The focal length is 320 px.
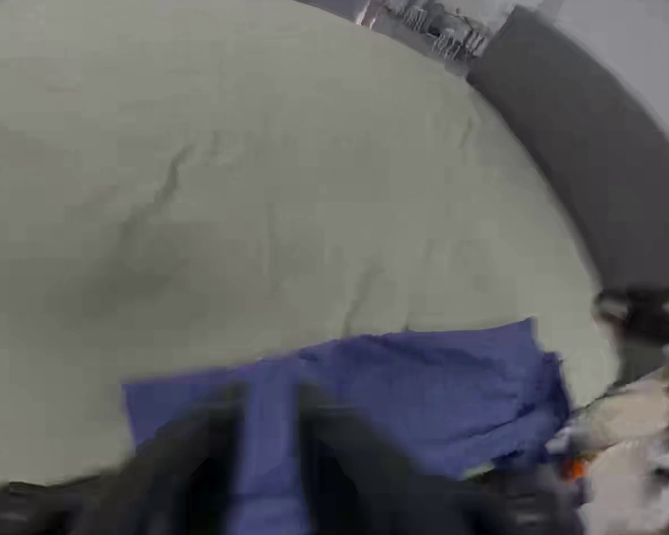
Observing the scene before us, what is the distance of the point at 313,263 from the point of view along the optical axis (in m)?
0.33

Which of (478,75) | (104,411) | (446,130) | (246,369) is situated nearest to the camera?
(104,411)

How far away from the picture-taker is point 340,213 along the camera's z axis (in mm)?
392

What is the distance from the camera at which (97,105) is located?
0.964 feet

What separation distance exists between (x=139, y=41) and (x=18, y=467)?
646 millimetres

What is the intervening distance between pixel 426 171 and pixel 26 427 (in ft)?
2.11

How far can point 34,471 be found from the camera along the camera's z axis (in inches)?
4.75

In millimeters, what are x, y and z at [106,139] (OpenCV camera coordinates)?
(-250, -144, 278)

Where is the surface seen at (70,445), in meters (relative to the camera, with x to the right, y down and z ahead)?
(-0.168, 0.129, 0.146)

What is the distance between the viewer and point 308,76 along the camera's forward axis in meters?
0.57

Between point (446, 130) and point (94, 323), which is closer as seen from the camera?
point (94, 323)

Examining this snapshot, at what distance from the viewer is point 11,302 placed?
0.16 metres

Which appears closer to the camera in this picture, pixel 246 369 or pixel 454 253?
pixel 246 369

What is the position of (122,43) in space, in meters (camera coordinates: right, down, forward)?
(-0.353, -0.395, 0.384)

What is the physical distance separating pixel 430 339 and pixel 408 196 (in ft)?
0.81

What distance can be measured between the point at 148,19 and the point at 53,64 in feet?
0.95

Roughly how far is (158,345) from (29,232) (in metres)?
0.16

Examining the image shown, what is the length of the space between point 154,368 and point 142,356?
0.043 feet

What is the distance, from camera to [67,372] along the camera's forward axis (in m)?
0.17

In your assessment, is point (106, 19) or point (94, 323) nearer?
point (94, 323)

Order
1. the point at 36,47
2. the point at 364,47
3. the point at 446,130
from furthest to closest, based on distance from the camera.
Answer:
the point at 364,47 > the point at 446,130 > the point at 36,47

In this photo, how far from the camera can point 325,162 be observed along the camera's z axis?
1.427 feet

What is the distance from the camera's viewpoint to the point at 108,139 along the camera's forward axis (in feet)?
0.92
